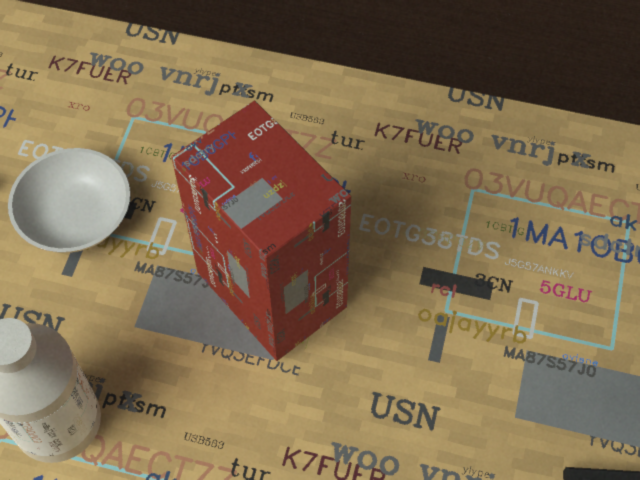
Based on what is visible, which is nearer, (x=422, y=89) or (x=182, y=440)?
(x=182, y=440)

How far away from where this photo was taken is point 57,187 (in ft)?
2.75

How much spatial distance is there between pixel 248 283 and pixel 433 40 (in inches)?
50.86

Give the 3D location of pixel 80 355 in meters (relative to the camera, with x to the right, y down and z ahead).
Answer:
(-0.173, 0.083, 0.776)

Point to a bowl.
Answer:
(69, 200)

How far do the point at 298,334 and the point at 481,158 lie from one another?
217 millimetres

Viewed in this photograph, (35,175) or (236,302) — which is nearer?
(236,302)

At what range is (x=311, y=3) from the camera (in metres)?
1.95

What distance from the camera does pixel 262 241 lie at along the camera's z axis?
63.8 centimetres

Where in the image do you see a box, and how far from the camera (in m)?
(266, 227), 0.643 m

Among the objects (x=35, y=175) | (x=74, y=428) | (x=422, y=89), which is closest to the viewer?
(x=74, y=428)

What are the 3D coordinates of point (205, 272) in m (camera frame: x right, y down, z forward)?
(-0.084, 0.024, 0.785)

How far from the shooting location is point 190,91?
890 millimetres

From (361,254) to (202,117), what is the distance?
0.18 meters

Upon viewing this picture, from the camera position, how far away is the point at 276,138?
67.4 cm

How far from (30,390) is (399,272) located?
291 mm

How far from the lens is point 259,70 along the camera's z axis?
900 millimetres

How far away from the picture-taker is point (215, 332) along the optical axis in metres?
0.78

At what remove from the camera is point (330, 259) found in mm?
704
